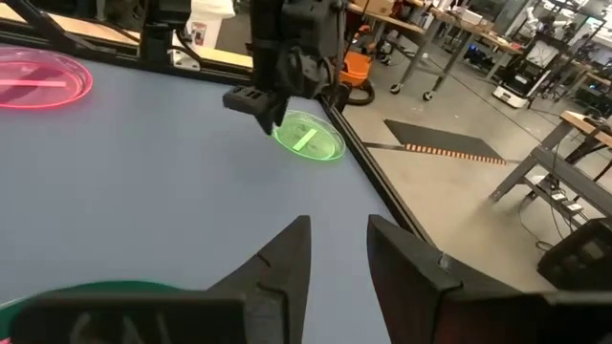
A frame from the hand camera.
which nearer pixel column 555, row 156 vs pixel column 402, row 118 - pixel column 555, row 156
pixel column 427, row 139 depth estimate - 270 centimetres
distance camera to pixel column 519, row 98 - 421 centimetres
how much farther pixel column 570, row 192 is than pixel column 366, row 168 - 160 centimetres
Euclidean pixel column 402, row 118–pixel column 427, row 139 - 34 centimetres
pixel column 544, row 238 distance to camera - 225 centimetres
